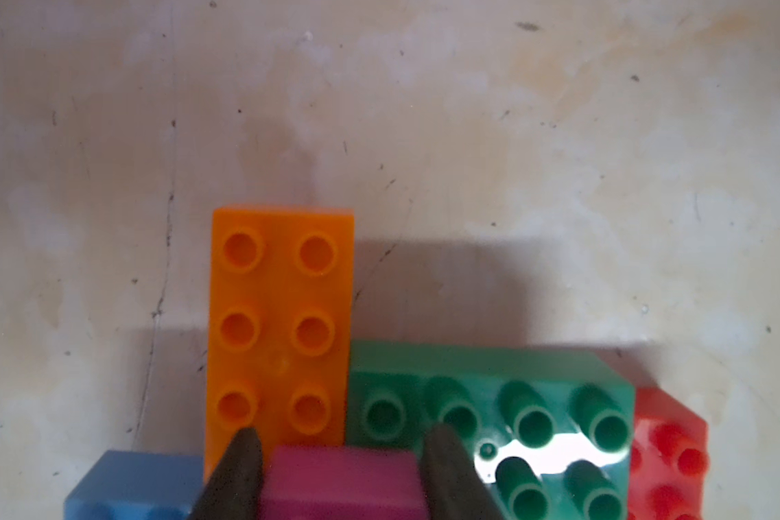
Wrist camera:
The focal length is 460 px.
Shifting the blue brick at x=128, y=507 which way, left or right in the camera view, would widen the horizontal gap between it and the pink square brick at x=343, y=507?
left
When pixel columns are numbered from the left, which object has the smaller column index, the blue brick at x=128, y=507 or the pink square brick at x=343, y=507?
the blue brick
